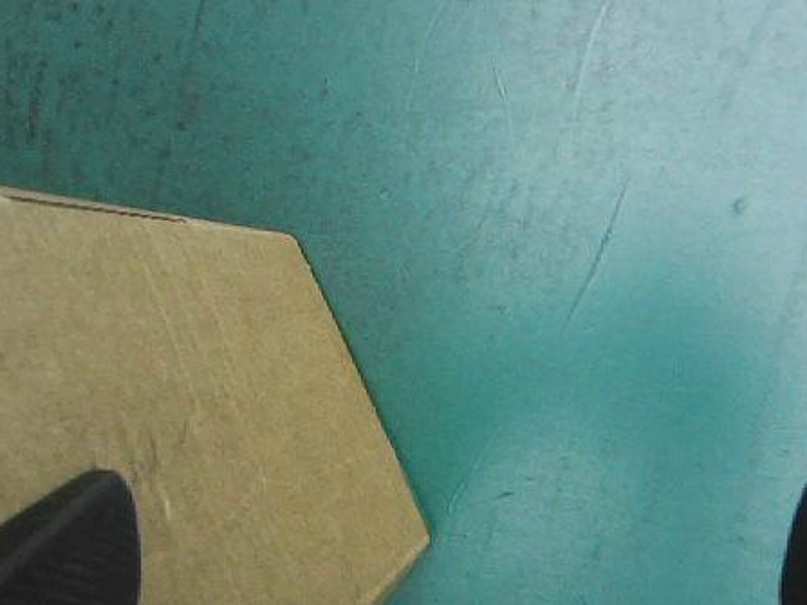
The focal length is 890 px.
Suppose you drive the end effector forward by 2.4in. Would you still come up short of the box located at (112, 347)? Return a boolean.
False
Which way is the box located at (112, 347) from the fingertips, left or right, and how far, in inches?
2.3in to the left or so.
